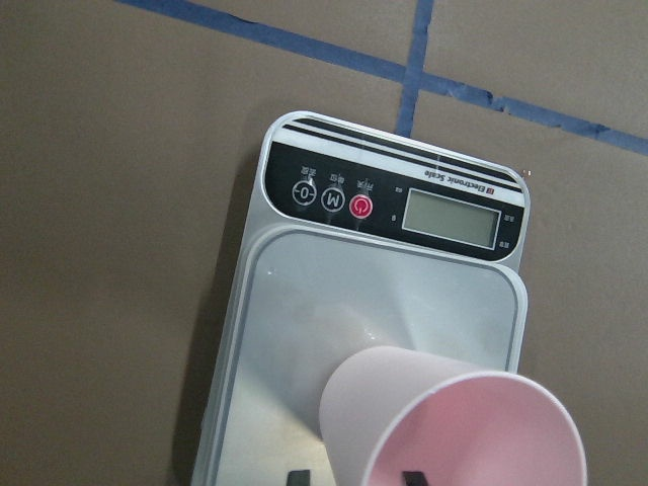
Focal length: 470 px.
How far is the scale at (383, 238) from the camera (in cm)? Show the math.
True size ≈ 14.8 cm
Opposite edges: (231, 294), (519, 356)
Size in the image = √((519 - 231)² + (356 - 294)²) = 295 px
Distance = focal length × true size / size in the image = 470 × 14.8 / 295 = 23.6 cm
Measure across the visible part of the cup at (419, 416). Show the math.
True size ≈ 9.6 cm
Opposite edges: (319, 416), (569, 416)
Size in the image = 569 - 319 = 250 px
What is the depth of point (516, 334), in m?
0.241
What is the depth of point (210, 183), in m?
0.230
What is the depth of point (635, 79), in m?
0.297
